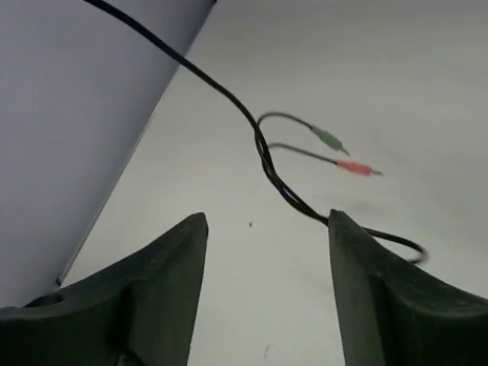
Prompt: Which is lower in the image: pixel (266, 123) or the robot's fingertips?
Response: the robot's fingertips

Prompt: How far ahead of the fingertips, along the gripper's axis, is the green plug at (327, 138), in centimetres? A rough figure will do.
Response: 25 cm

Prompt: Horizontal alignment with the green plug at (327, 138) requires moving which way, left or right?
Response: right

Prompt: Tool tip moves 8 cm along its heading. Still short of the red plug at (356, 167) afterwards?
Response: yes

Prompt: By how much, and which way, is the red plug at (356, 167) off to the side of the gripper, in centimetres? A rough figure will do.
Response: 8 cm to the right

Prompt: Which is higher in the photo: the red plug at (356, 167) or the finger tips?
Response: the red plug at (356, 167)

